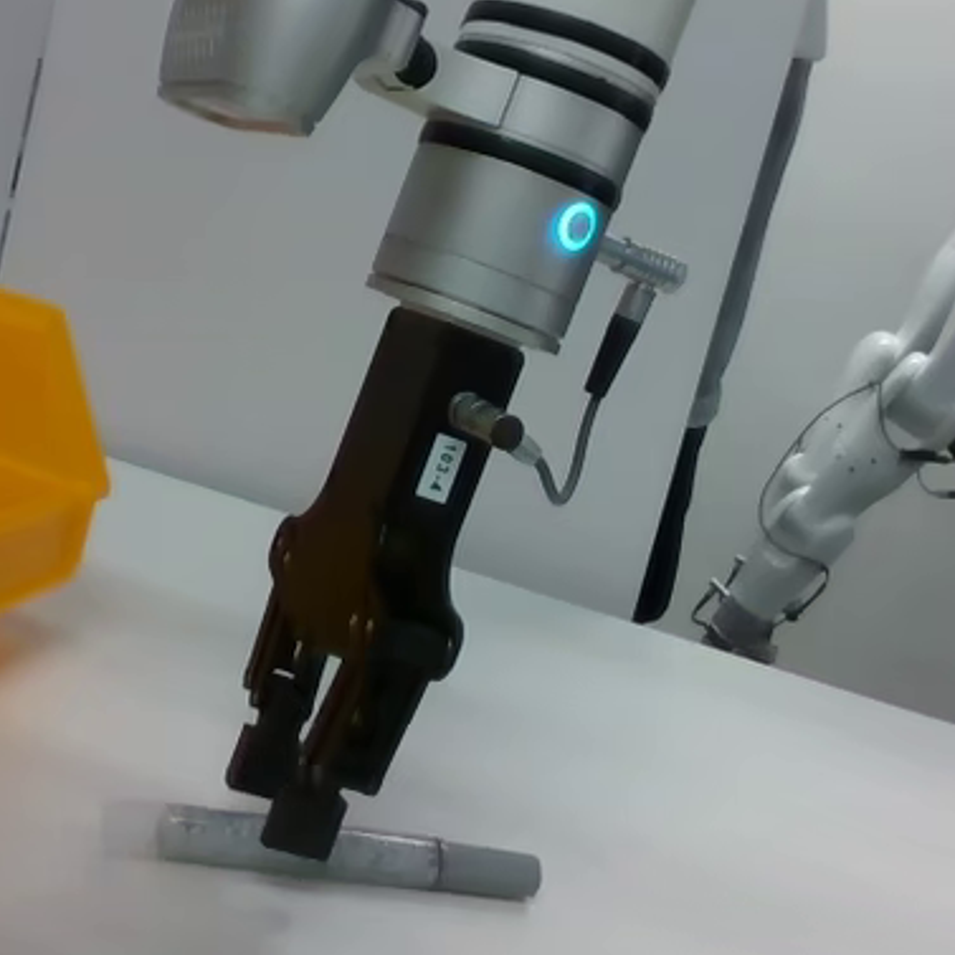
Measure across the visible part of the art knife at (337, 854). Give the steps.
True span ≈ 11.6 cm
Edges: (155, 830), (539, 881)
Span in the image = √((539 − 155)² + (881 − 830)²) = 387 px
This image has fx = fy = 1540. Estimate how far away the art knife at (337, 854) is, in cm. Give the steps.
Depth = focal length × true span / span in the image = 1540 × 11.6 / 387 = 46.2 cm
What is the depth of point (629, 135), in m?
0.406
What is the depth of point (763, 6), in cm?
79.4
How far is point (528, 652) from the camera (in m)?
0.695
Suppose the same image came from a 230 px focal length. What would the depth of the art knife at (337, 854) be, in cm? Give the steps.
Depth = focal length × true span / span in the image = 230 × 11.6 / 387 = 6.9 cm
